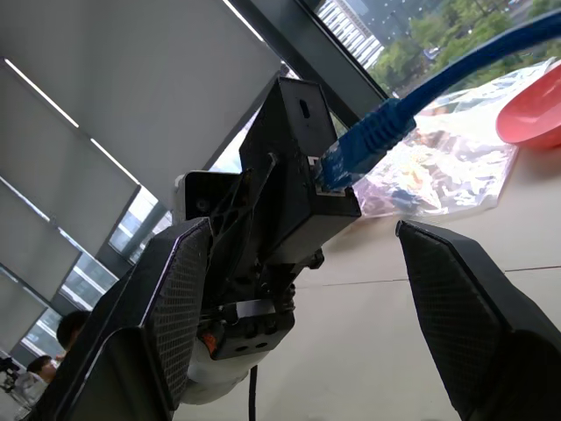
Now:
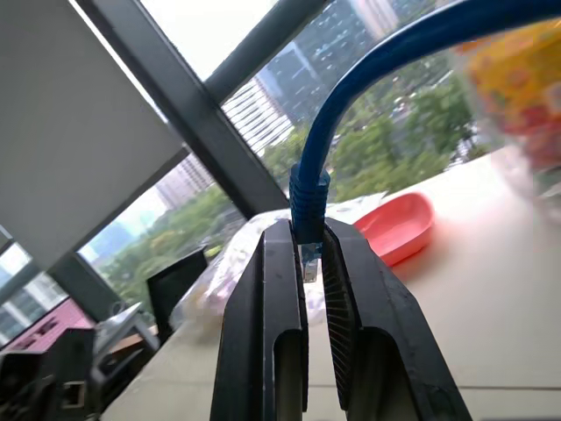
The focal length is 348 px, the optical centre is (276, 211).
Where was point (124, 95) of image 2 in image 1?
[216, 18]
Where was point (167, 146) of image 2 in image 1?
[265, 65]
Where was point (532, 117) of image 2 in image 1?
out of view
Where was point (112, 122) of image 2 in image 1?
[208, 52]
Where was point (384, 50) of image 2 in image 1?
on the gripper
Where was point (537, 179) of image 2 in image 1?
out of view
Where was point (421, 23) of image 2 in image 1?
on the gripper
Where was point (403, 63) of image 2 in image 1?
on the gripper
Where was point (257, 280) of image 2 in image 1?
on the gripper
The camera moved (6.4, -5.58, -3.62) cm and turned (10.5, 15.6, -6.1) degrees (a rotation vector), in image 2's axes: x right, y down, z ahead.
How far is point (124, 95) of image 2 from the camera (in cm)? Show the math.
Match in image 1: (216, 18)
Lens distortion: small
Without the rotation = (216, 18) rotated by (-10.5, -15.6, 6.1) degrees = (139, 73)
Parallax in y = 73 - 95 = -22 px
Pixels from centre = 73 - 211 = -138 px
Depth = (focal length × move down - pixels from centre × move ahead) / parallax = (348 × (-5.58) - (-138) × (-3.62)) / (-22) = (-1941.84 - 499.56) / (-22) = -2441.4 / (-22) = 111.0 cm
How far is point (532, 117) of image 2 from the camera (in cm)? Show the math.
Match in image 1: out of view, so can't triangulate
Depth ≈ 27.7 cm
